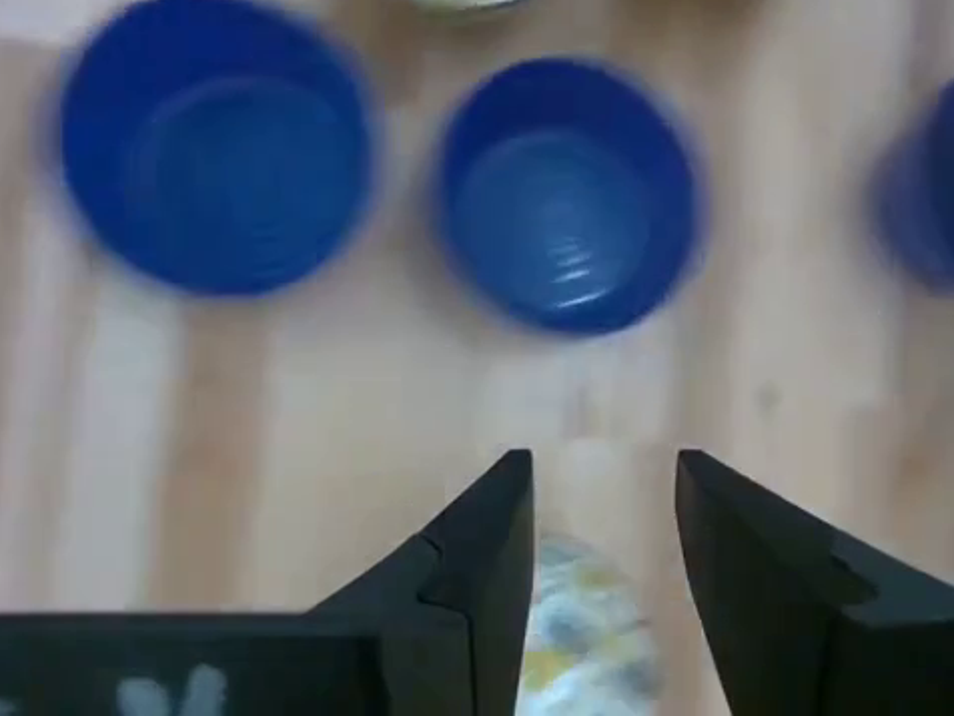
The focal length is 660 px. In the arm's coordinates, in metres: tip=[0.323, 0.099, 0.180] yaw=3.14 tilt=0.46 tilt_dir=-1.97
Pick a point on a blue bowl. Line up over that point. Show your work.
Blue bowl: at (217, 135)
Going straight down, the gripper lands at: (488, 425)
Offset right in the picture ≈ -0.117 m
Offset up in the picture ≈ 0.123 m
Picture right, in the arm's axes = (cos(yaw), sin(yaw)) = (cos(3.14), sin(3.14)) = (-1.000, 0.002)
Picture up, in the arm's axes = (-sin(yaw), cos(yaw)) = (-0.002, -1.000)
Move = offset right × picture right + offset up × picture up = -0.117 × (-1.000, 0.002) + 0.123 × (-0.002, -1.000) = (0.117, -0.123) m
New position = tip + move = (0.323, 0.099) + (0.117, -0.123) = (0.440, -0.024) m
Length of the move = √(0.117² + (-0.123)²) = 0.170 m
Lined up before moving (within 0.02 m)? 0.170 ≥ 0.02, so no
